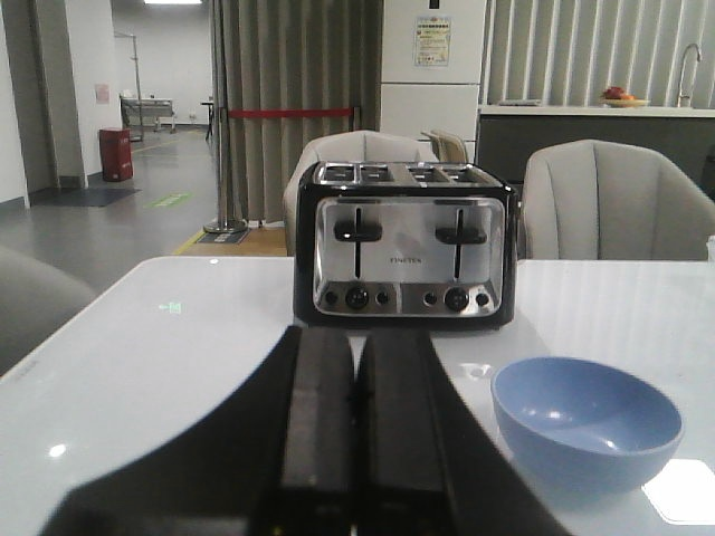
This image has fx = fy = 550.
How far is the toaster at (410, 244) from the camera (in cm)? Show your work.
Actual size ≈ 25.2 cm
Opposite edges: (297, 243), (516, 246)
Size in the image = √((516 − 297)² + (246 − 243)²) = 219 px
Distance = focal length × actual size / size in the image = 550 × 25.2 / 219 = 63.3 cm
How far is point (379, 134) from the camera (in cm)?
163.9
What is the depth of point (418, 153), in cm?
157.5
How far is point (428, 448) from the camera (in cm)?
7.8
